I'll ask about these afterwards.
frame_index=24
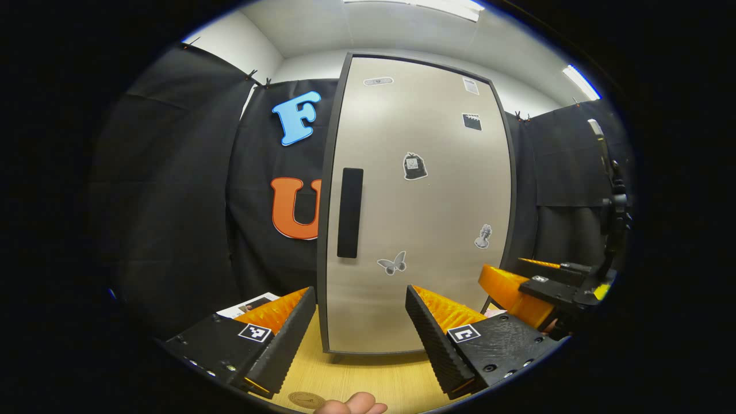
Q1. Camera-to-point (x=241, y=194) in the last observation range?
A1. 29.4 inches

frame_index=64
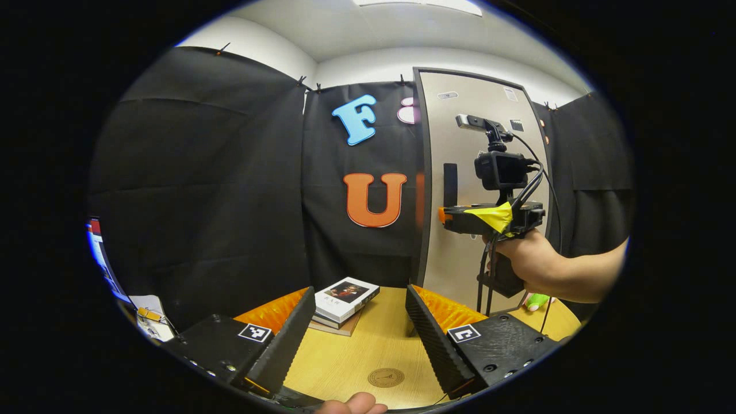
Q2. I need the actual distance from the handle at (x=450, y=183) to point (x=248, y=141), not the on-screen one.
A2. 33.8 inches

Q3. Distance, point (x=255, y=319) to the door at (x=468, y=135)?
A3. 20.1 inches

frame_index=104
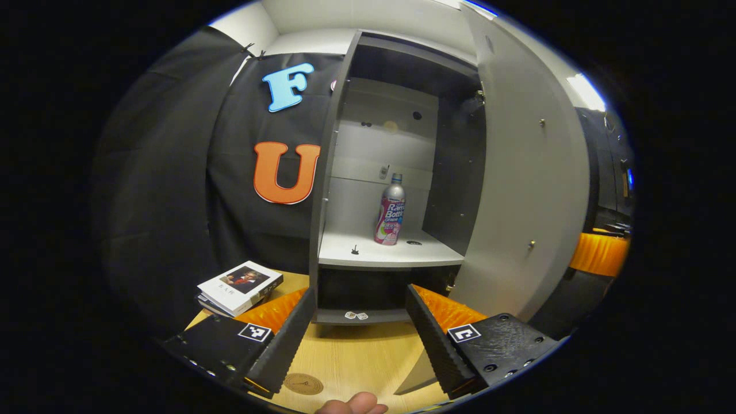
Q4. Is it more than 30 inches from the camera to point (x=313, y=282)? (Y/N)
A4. N

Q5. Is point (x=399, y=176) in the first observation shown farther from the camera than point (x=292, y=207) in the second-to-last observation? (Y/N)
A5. N

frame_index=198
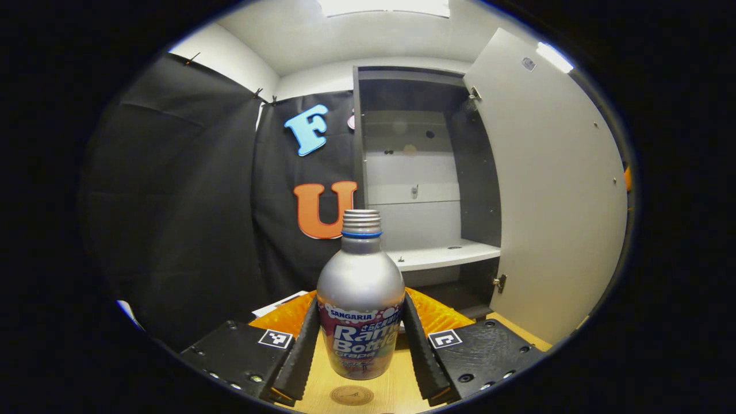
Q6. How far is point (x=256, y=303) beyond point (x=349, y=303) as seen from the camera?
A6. 24.9 inches

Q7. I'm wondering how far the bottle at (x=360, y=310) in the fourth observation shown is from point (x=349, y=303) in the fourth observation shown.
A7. 0.3 inches

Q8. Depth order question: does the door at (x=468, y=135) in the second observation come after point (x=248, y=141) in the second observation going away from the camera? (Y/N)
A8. N

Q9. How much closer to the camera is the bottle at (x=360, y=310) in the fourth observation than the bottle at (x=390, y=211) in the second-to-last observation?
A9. 13.8 inches

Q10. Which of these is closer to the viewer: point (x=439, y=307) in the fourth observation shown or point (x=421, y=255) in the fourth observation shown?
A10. Point (x=439, y=307) in the fourth observation shown

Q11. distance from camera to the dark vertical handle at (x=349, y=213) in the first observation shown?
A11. 11.5 inches

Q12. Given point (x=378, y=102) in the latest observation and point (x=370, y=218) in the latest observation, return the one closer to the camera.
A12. Point (x=370, y=218) in the latest observation

